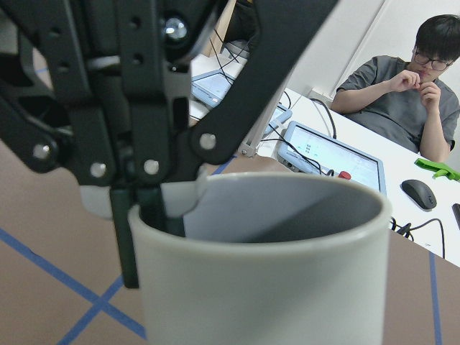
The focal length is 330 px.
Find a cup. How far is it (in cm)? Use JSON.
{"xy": [278, 261], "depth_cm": 8.8}
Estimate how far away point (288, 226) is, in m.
0.172
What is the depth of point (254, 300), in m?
0.091
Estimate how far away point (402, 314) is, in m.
0.470
